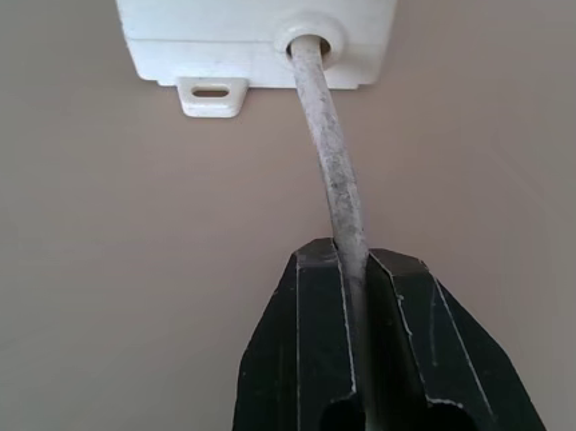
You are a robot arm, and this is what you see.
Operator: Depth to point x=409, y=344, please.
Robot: Depth: 2.6 inches.
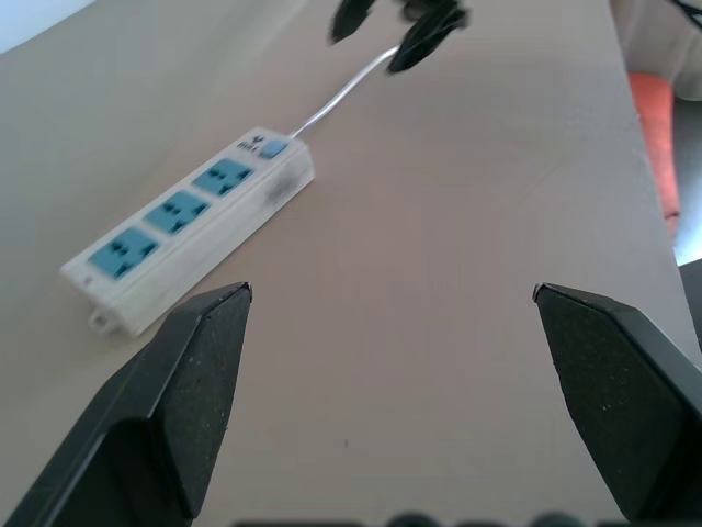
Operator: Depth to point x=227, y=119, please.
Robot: Depth: 16.3 inches.
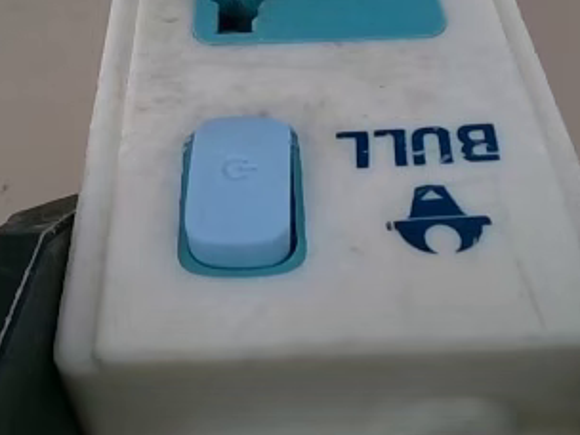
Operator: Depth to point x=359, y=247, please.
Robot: Depth: 3.0 inches.
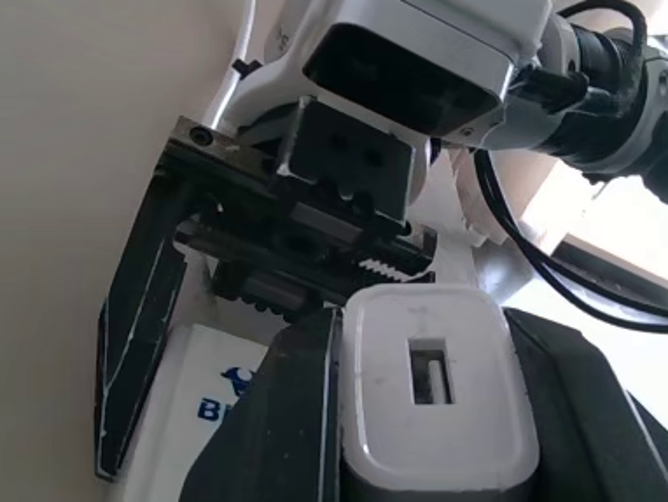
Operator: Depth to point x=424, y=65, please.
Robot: Depth: 5.7 inches.
